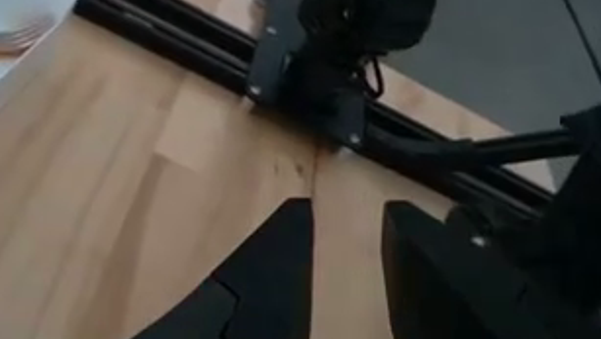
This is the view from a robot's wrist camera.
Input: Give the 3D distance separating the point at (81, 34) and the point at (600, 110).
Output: 0.417 m
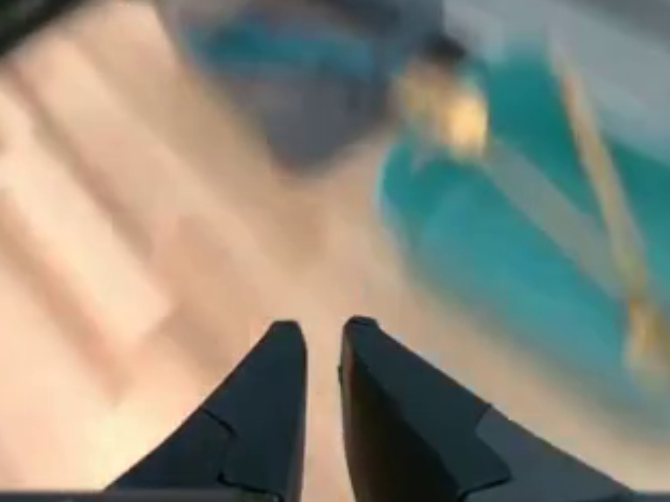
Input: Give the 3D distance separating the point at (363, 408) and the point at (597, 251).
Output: 0.349 m
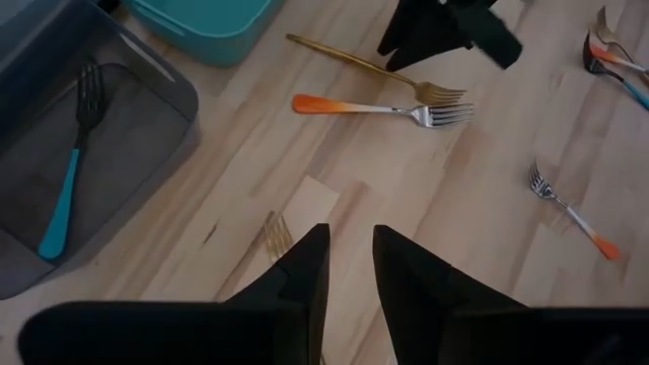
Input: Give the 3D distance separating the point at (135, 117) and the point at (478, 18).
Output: 0.310 m
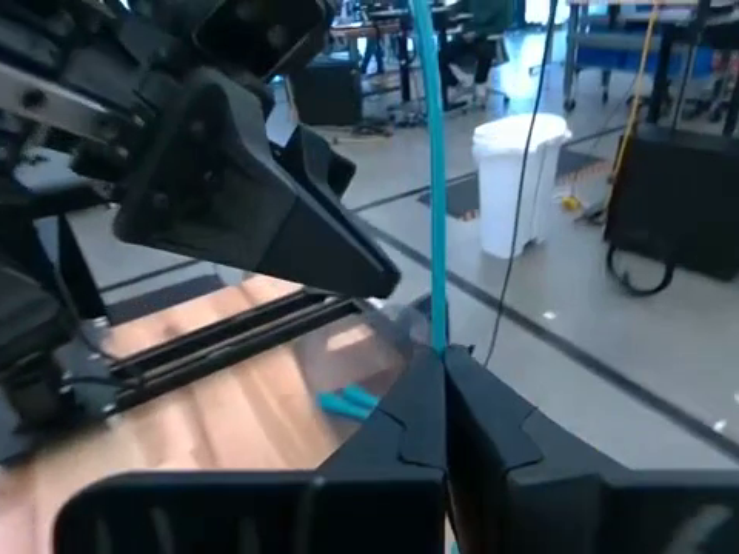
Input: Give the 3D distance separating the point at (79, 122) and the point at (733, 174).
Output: 2.251 m
